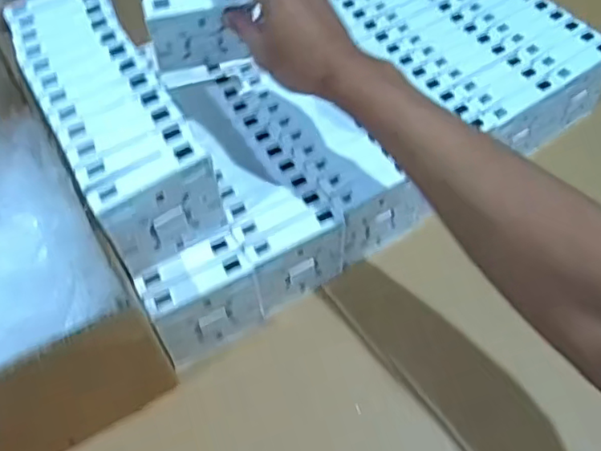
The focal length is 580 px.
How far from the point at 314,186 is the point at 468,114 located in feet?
0.542

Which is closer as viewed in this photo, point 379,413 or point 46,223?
point 379,413

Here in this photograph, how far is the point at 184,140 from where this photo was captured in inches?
16.37

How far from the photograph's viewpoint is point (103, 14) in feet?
1.665

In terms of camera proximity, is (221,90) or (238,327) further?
(221,90)

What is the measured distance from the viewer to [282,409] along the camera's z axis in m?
0.471

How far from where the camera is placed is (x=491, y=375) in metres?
0.476

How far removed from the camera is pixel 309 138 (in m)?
0.540

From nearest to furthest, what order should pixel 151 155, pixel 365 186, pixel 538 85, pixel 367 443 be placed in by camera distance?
pixel 151 155, pixel 367 443, pixel 365 186, pixel 538 85

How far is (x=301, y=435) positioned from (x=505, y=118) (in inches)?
13.22

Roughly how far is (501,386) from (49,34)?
475mm

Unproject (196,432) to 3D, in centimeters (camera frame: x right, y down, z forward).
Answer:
(-8.3, 16.4, 46.6)

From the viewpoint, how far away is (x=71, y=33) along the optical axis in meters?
0.492

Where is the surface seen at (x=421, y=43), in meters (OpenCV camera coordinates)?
(0.126, -0.189, 0.606)

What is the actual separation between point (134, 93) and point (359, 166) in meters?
0.197

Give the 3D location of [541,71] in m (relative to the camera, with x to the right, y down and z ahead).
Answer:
(0.235, -0.151, 0.571)

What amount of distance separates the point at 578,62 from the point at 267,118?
1.013 feet

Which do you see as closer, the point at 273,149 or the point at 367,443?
the point at 367,443

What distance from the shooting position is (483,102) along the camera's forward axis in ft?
1.821

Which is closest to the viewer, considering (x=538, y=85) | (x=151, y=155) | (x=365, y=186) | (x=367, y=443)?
(x=151, y=155)

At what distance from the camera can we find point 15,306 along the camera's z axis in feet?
1.464

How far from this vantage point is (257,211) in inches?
19.31

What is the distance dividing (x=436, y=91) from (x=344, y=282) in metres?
0.204
